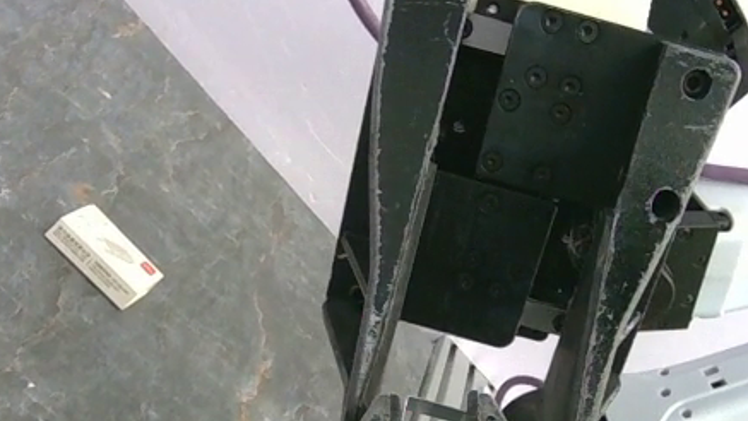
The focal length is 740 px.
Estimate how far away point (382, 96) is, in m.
0.188
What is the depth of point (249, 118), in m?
0.681
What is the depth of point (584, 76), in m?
0.202
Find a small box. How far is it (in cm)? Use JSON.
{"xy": [93, 242], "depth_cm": 38.6}
